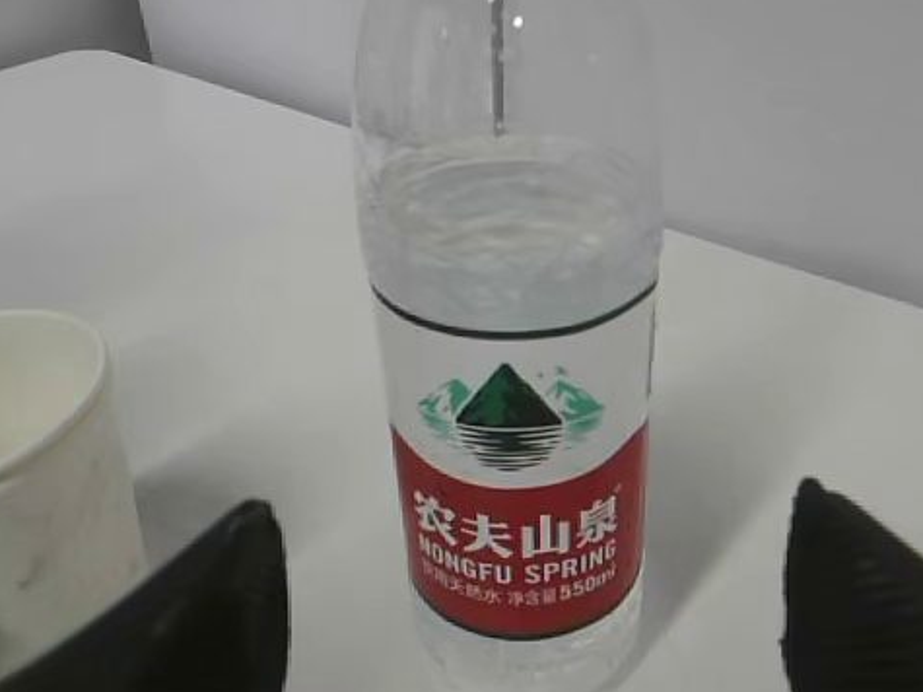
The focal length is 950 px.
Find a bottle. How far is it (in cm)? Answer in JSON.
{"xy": [508, 150], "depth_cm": 17.5}
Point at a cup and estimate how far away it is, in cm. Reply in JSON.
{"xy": [28, 518], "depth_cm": 21.8}
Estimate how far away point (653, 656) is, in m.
0.27
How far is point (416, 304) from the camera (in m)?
0.19
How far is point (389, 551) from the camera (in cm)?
30.7
